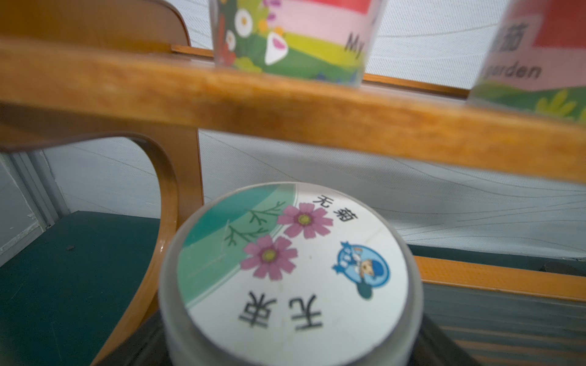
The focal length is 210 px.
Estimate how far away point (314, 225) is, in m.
0.079
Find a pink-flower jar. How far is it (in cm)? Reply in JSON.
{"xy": [308, 40], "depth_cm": 5.2}
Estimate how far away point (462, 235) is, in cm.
45.1
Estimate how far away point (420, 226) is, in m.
0.440
